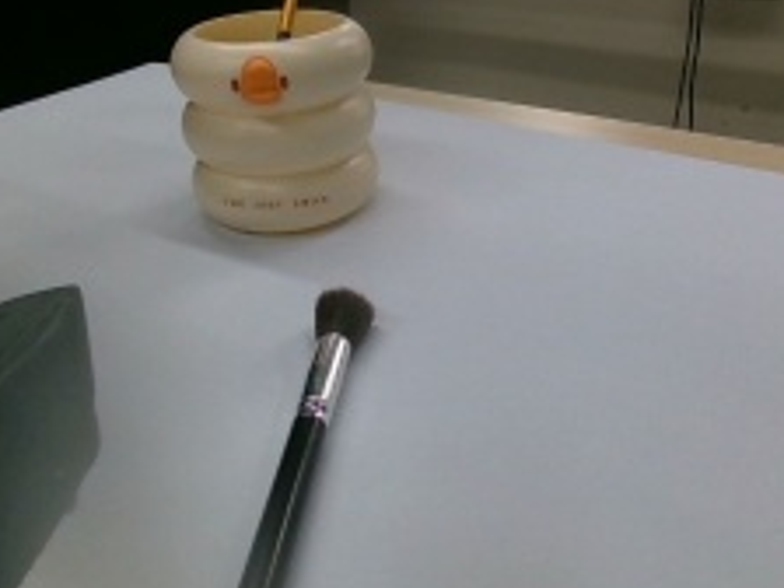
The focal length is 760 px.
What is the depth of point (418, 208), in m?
0.416
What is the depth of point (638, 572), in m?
0.205
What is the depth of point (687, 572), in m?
0.204
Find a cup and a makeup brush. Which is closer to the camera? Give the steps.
Cup: at (278, 103), depth: about 35.3 cm
Makeup brush: at (341, 313), depth: about 30.1 cm
Depths: 30.1 < 35.3
Answer: makeup brush
